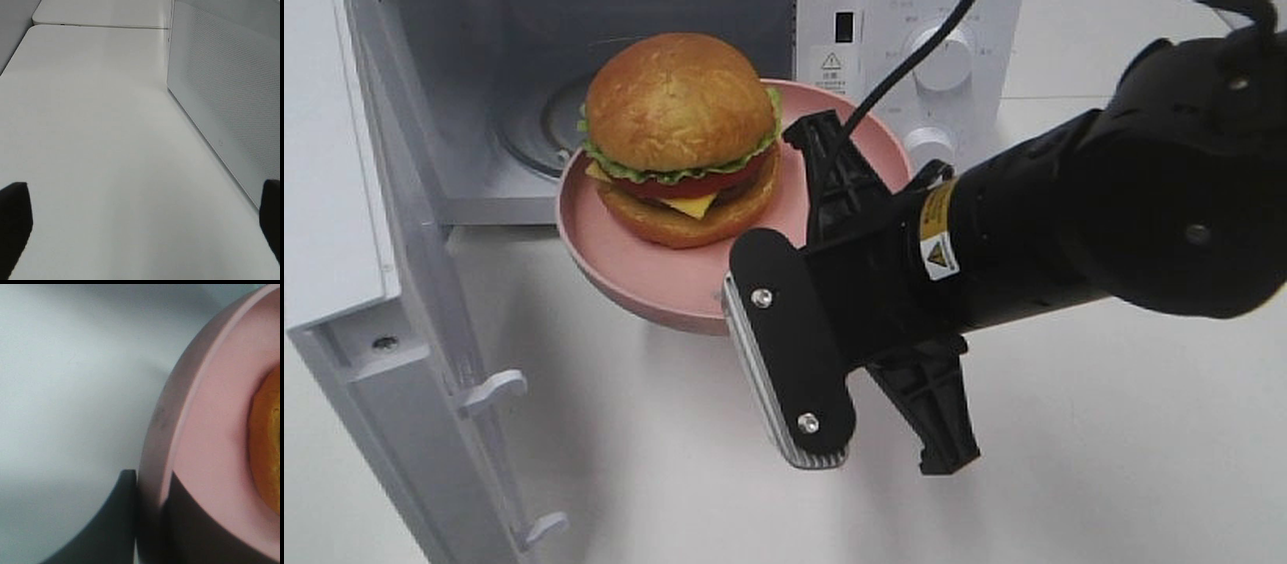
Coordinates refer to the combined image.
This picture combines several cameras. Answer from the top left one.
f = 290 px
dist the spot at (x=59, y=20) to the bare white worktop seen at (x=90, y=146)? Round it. 42 centimeters.
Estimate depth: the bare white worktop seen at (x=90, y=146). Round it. 47 centimeters.
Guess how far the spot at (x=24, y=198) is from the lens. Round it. 12 centimeters.
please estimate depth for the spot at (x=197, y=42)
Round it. 40 centimeters.
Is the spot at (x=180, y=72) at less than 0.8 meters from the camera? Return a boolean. True
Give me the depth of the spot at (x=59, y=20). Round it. 72 centimeters.
